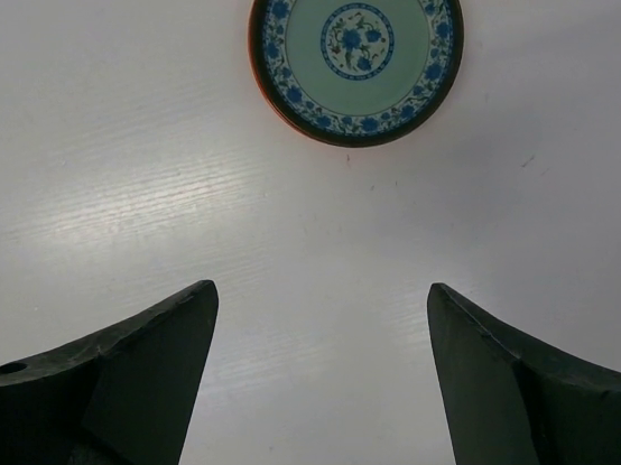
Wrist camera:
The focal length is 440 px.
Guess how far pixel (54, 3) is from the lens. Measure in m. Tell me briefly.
The distance between the lens and pixel (54, 3) is 0.332m.
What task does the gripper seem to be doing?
Approaching a round plate-like object, perhaps to pick it up
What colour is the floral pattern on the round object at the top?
Blue
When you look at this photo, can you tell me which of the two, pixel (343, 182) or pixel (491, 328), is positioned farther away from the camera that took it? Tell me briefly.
Between pixel (343, 182) and pixel (491, 328), the more distant from the lens is pixel (343, 182).
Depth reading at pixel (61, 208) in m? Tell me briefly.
The estimated depth of pixel (61, 208) from the camera is 0.359m.
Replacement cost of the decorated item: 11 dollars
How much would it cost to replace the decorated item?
11 dollars
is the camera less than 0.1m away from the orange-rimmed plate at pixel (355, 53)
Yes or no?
No
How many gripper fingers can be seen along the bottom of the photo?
Two
